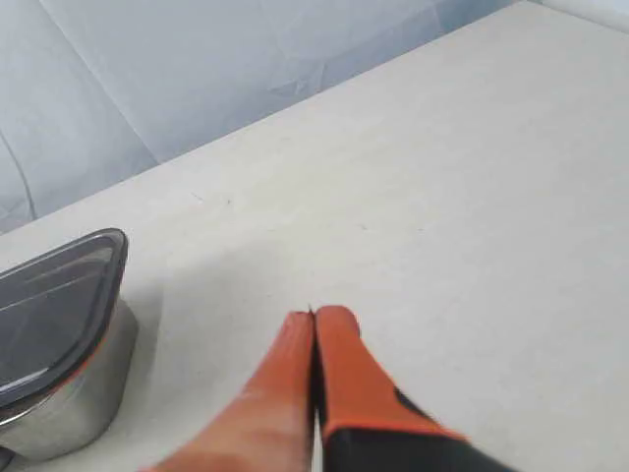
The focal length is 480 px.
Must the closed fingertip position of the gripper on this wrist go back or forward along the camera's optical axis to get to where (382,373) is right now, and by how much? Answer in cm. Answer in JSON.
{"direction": "back", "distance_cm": 3.4}

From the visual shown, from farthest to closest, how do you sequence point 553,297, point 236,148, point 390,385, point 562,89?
point 236,148, point 562,89, point 553,297, point 390,385

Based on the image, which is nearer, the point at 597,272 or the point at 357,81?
the point at 597,272

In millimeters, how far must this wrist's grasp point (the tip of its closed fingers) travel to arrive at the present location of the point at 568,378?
201

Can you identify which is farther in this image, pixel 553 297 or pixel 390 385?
pixel 553 297

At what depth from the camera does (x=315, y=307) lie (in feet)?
1.172

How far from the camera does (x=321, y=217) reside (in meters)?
0.438

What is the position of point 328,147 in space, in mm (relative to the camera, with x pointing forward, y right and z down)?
(536, 18, -74)

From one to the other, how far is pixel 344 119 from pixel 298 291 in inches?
10.62

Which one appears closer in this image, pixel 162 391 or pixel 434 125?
pixel 162 391

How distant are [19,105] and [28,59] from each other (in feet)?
0.237

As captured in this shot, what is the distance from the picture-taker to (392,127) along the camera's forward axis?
1.714ft

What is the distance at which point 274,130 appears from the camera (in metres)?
0.616

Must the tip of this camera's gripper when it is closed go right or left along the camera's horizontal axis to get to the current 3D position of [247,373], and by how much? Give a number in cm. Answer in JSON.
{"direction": "left", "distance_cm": 4.6}

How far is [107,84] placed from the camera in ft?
2.255

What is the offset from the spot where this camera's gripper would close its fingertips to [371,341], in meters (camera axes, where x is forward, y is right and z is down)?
(0.198, 0.037, 0.050)

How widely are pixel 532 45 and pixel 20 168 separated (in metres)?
0.731

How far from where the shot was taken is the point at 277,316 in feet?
1.191

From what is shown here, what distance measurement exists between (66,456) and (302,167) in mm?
325

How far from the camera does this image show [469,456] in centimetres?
6.1

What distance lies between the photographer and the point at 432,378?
0.933 ft

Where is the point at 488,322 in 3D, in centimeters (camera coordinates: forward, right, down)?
(30.1, 10.9, 6.7)

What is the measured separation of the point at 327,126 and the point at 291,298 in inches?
10.49

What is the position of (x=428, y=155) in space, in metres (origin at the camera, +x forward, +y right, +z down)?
(0.459, 0.110, -0.055)

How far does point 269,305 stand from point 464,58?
405mm

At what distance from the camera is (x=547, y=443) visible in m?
0.238

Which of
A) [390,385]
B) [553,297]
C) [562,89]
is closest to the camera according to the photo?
[390,385]
